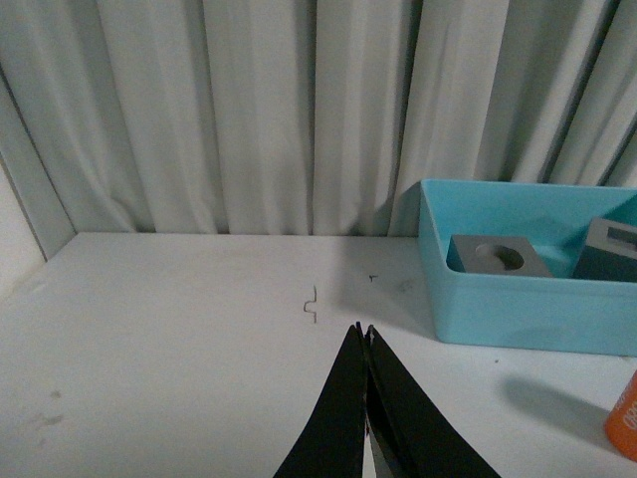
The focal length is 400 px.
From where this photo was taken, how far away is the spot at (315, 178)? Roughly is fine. roughly 0.58 m
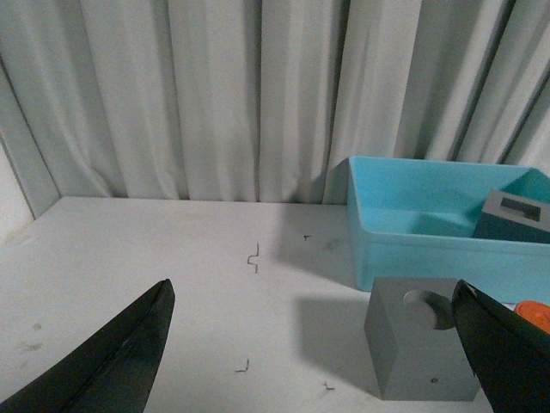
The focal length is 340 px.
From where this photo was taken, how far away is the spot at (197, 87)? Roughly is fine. roughly 0.53 m
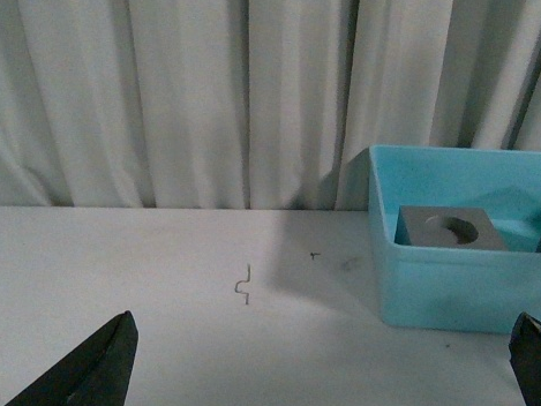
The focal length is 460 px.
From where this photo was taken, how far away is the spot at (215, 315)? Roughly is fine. roughly 0.48 m
